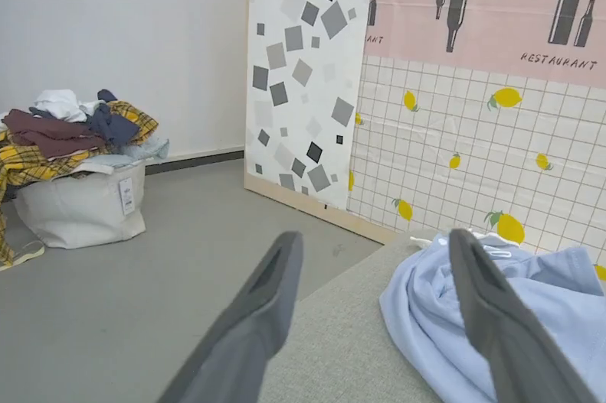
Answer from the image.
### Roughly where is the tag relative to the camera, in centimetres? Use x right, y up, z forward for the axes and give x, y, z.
(-71.8, 10.2, 113.0)

